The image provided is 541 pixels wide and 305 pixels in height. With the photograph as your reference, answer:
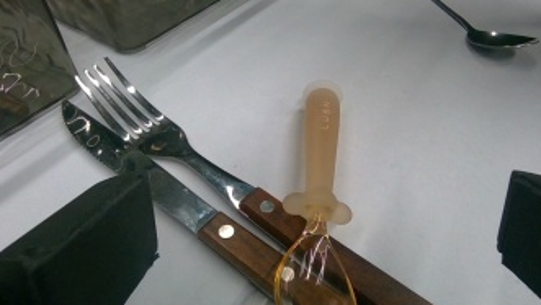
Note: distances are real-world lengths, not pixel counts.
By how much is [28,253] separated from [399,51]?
0.239 metres

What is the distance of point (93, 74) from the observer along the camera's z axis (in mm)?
207

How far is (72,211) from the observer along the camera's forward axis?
0.067 m

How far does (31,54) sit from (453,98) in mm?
224

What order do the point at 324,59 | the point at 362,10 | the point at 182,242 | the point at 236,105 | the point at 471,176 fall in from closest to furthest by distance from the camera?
the point at 182,242, the point at 471,176, the point at 236,105, the point at 324,59, the point at 362,10

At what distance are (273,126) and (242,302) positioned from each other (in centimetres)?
9.1

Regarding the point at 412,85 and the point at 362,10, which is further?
the point at 362,10

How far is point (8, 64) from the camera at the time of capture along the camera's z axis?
16.2 cm

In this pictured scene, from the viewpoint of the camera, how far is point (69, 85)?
0.192 metres

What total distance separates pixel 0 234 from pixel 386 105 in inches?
7.54

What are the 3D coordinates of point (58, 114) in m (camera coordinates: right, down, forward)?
(-0.107, -0.019, 0.187)

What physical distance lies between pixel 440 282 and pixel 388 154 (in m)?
0.068

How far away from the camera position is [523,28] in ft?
0.884

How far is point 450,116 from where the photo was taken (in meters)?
0.199

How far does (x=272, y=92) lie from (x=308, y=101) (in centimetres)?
3.4

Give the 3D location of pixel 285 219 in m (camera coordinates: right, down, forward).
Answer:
(0.006, 0.027, 0.140)

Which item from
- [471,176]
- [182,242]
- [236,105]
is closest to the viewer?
[182,242]

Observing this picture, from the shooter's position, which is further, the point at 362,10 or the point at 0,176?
the point at 362,10

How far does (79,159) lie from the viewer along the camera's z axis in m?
0.169

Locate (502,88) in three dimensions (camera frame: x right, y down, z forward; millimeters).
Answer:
(150, -41, 218)

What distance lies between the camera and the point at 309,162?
15.1cm

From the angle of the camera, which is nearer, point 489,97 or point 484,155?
point 484,155

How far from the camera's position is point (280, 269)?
121 mm
